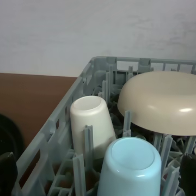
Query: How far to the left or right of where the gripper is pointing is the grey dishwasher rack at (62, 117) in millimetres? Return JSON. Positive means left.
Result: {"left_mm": 58}
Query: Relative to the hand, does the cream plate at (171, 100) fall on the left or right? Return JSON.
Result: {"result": "right"}
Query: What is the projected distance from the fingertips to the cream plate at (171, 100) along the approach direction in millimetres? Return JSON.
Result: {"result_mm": 188}
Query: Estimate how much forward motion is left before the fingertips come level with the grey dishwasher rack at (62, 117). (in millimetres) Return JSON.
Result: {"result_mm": 168}
